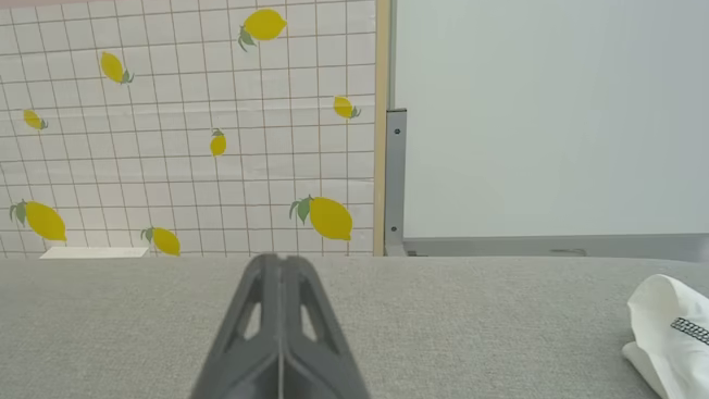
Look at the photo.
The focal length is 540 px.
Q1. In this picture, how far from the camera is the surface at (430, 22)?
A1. 1045 mm

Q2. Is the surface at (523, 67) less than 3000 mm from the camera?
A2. yep

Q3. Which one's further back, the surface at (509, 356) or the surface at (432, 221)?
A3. the surface at (432, 221)

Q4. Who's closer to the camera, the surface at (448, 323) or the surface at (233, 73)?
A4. the surface at (448, 323)

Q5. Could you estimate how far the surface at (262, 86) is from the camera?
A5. 942 mm

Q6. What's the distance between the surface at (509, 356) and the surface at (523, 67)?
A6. 822 mm

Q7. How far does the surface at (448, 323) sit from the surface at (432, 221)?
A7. 793 mm

